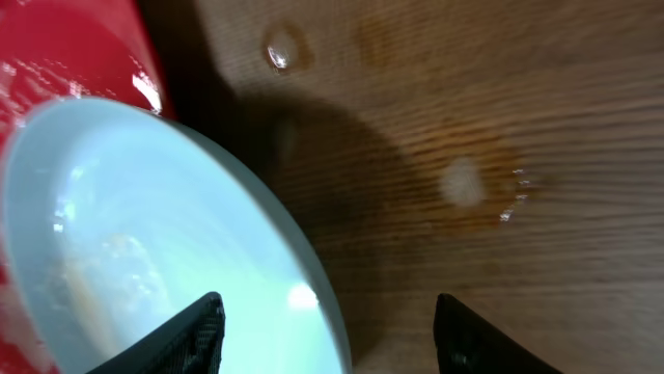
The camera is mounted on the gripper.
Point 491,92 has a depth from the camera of 106 mm.
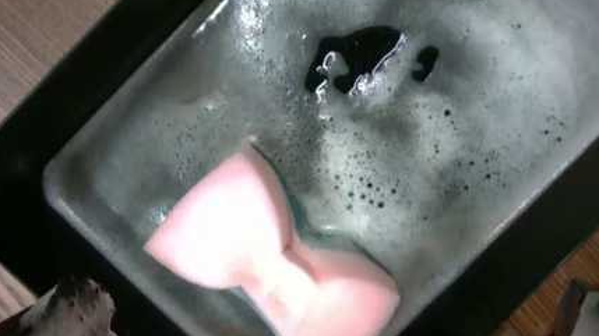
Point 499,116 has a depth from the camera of 199 mm.
